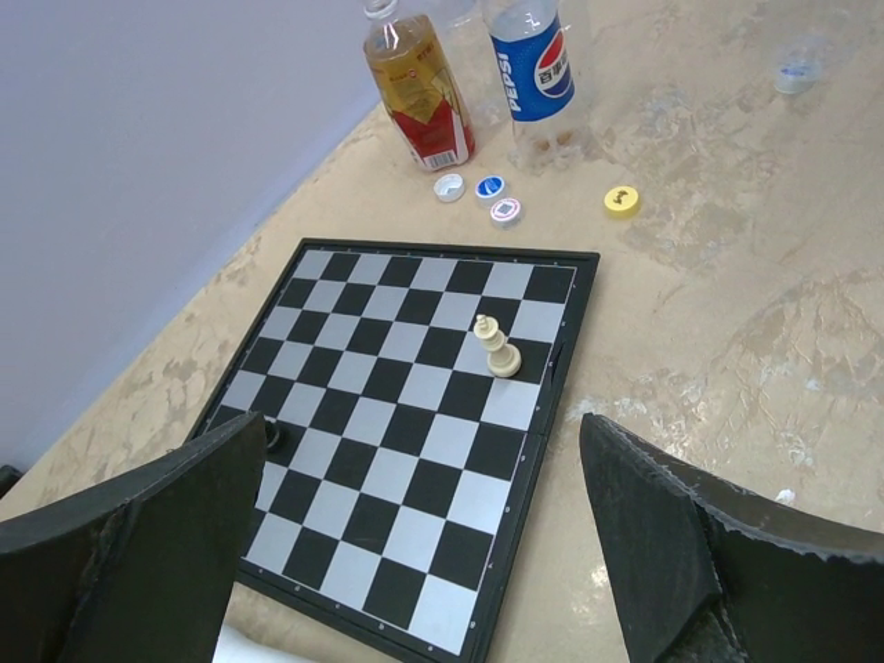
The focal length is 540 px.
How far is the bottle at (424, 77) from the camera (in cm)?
51.8
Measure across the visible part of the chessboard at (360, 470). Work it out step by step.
True size ≈ 31.5 cm
Edge pixels: (318, 618), (424, 245)
Size in pixels = √((424 − 318)² + (618 − 245)²) = 388 px
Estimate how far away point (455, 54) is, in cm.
63.1
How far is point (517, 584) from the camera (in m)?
0.339
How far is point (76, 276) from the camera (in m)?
0.561
